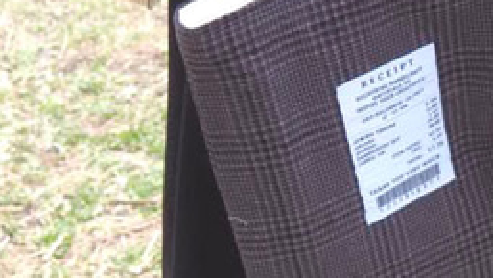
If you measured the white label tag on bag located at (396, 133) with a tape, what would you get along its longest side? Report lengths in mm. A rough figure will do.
Lengthwise, the white label tag on bag located at (396, 133) comes in at around 96 millimeters.
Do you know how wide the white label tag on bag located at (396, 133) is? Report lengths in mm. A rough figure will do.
A gripper closing on the white label tag on bag located at (396, 133) needs an opening of about 65 millimeters.
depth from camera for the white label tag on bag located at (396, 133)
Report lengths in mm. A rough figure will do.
The distance from the camera to the white label tag on bag located at (396, 133) is 1160 millimeters.
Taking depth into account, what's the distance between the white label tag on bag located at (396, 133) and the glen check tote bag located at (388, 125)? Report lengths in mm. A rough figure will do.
Taking depth into account, the white label tag on bag located at (396, 133) and the glen check tote bag located at (388, 125) are 11 millimeters apart.
